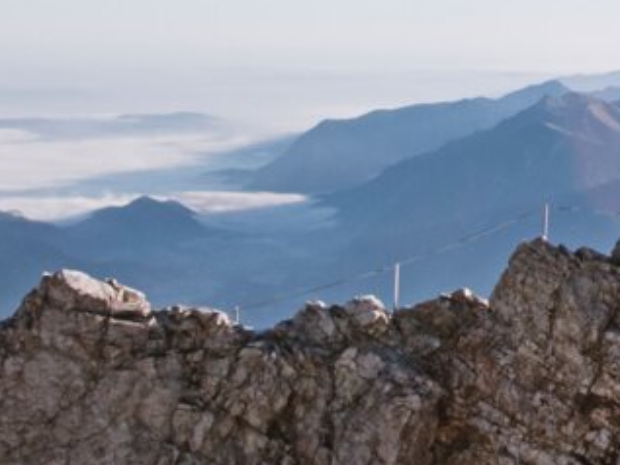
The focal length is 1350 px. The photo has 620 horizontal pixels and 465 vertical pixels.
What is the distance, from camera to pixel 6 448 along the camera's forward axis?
35991 millimetres

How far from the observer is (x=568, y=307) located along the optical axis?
105ft

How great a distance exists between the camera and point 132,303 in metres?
37.0

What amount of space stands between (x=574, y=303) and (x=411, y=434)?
16.2ft

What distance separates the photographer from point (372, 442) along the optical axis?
107 feet

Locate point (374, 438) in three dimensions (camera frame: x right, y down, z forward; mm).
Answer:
(1559, 4878, 32494)

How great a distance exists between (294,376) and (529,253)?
21.6ft

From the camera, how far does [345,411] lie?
3339cm

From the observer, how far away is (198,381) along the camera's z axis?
3488 cm

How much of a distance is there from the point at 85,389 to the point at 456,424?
9569mm

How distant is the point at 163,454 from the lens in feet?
113

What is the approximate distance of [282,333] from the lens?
116 feet

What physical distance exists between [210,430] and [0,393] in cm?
585

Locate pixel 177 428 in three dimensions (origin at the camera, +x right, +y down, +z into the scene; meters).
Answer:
(-3.18, 4.81, 34.51)

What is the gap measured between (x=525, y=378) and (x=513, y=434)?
1.35 meters

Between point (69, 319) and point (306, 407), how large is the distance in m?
6.72

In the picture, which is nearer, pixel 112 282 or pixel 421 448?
pixel 421 448

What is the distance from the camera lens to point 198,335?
35511mm

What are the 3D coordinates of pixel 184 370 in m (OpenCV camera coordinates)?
(-3.06, 3.44, 35.07)
